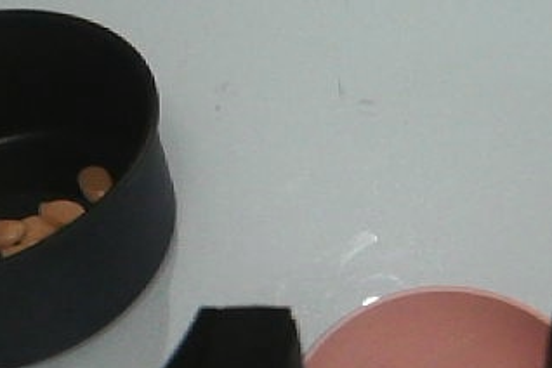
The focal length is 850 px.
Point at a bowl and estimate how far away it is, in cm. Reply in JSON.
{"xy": [18, 96], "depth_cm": 48.4}
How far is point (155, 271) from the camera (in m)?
0.44
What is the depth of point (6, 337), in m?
0.38
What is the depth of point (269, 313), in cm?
11.5
